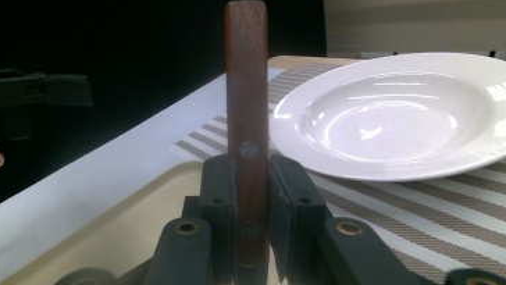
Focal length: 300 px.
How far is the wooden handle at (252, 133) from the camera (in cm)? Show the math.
True span ≈ 1.1 cm
Opposite edges: (228, 133), (267, 133)
Apparent span = 267 − 228 = 39 px
Depth = focal length × true span ÷ apparent span = 300 × 1.1 ÷ 39 = 8.5 cm
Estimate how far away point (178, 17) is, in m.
0.810
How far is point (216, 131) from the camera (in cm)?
40.6
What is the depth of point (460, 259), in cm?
17.7
